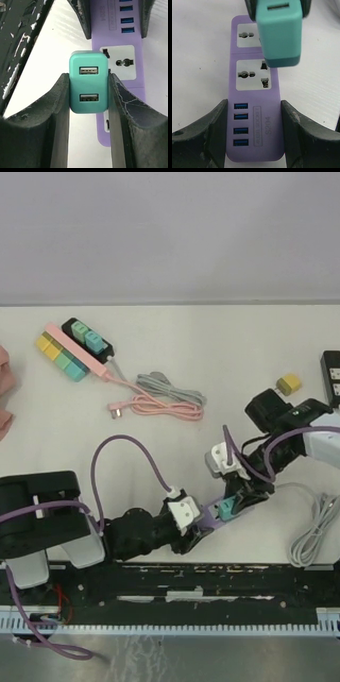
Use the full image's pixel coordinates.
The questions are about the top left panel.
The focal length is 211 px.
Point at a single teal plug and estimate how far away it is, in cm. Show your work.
Position in the image: (88, 65)
Endpoints: (88, 50), (88, 113)
Size in pixels = 113 - 50 = 63 px
Real size ≈ 4.1 cm
Depth = focal length · real size / size in pixels = 211 · 4.1 / 63 = 13.7 cm
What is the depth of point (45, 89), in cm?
24.8
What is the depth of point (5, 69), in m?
0.25
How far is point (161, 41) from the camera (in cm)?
23.2
